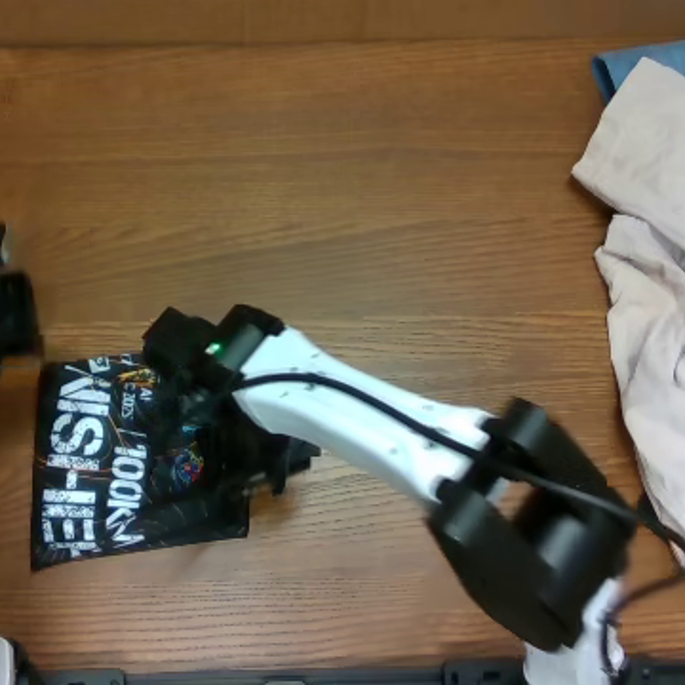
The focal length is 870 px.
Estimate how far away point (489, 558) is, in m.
0.456
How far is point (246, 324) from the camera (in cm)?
62.4
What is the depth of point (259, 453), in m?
0.733
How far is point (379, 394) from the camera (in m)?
0.535
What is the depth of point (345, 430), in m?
0.532
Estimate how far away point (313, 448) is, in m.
0.772
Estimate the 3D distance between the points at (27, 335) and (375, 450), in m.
0.328
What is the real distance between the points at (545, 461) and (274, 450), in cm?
30.3
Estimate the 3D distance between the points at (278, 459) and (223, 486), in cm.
5.4
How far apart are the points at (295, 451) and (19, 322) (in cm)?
26.3
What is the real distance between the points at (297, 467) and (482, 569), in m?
0.333
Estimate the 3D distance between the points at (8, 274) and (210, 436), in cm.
22.6
